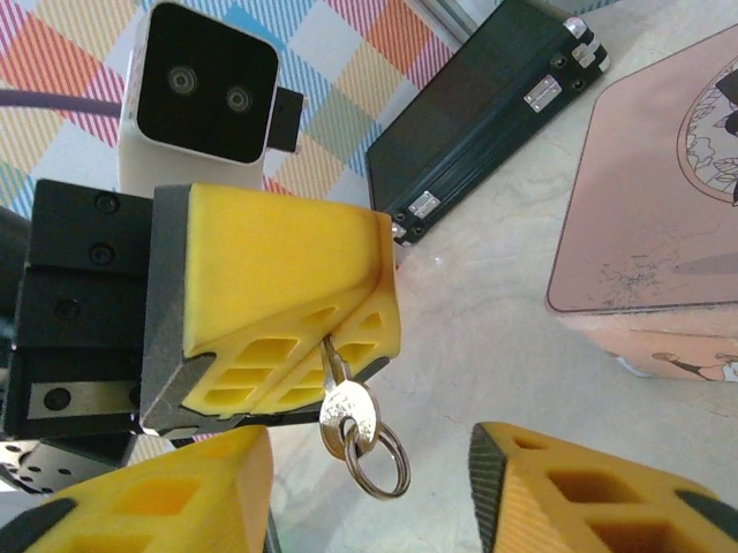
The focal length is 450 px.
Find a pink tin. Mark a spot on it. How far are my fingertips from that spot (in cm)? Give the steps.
Where the fingertips would meet: pixel (370, 448), depth ≈ 9.3 cm
Pink tin: pixel (646, 196), depth ≈ 23.6 cm
Ahead = object depth − fingertip depth = 23.6 − 9.3 = 14.3 cm
Right of the fingertips ≈ 14.7 cm
Down from the fingertips ≈ -7.8 cm
Straight-line distance = √(ahead² + right² + down²) = √(14.3² + 14.7² + (-7.8)²) = 21.9 cm
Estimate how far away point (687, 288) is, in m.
0.196
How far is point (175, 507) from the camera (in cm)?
7.3
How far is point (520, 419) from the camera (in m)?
0.329
